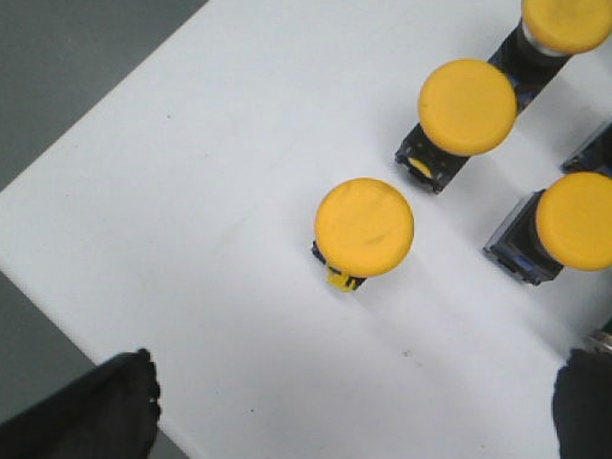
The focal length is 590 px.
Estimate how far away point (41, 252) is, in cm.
28.7
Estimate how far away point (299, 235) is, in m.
0.294
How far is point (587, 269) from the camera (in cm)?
22.5
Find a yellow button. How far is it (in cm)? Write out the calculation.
Pixel: (467, 106)
Endpoints: (419, 107), (516, 107)
Size in pixels = 516 - 419 = 97 px
Physical size ~ 3.8 cm
Distance from the camera = focal length * physical size / size in pixels = 590 * 3.8 / 97 = 23.1 cm
